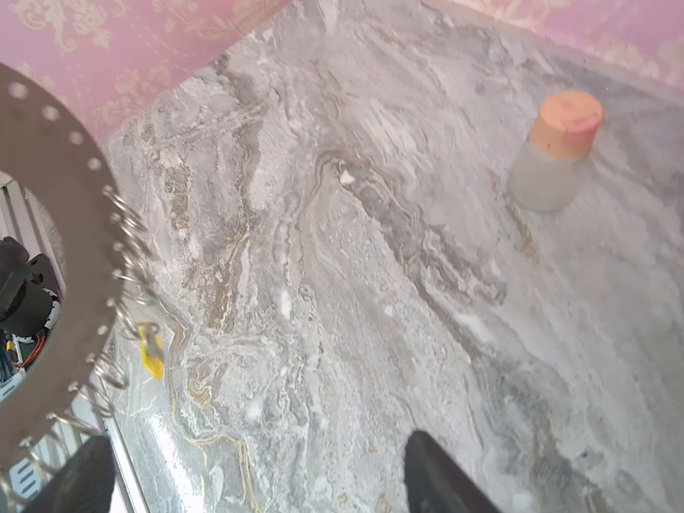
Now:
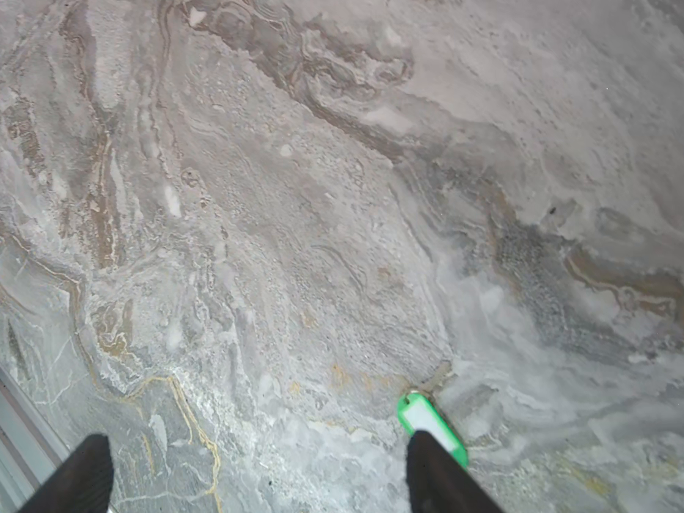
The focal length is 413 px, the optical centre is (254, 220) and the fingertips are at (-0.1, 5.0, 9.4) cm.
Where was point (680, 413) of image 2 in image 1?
out of view
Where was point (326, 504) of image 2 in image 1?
out of view
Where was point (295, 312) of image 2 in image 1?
[362, 437]
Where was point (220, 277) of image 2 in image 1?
[307, 381]
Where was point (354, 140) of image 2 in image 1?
[445, 329]
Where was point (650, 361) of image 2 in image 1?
out of view
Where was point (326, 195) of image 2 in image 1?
[412, 359]
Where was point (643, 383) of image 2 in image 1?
out of view
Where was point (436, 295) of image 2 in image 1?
[480, 477]
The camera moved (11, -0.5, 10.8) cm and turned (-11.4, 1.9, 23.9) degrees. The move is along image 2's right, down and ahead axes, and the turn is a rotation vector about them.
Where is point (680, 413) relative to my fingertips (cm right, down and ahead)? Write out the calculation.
In image 1: out of view, so can't triangulate
Depth by eye ≈ 21.1 cm
Right of the camera ≈ 21.8 cm
Down from the camera ≈ 9.3 cm
Offset = (right, down, depth) - fingertips = (21.8, 9.3, 21.1) - (-0.1, 5.0, 9.4) = (21.9, 4.3, 11.7) cm
Is that point where the fingertips would close? no
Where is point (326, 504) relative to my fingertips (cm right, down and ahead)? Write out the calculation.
In image 1: out of view, so can't triangulate
Depth by eye ≈ 27.2 cm
Right of the camera ≈ 4.7 cm
Down from the camera ≈ 17.6 cm
Offset = (right, down, depth) - fingertips = (4.7, 17.6, 27.2) - (-0.1, 5.0, 9.4) = (4.8, 12.6, 17.8) cm
Is that point where the fingertips would close? no
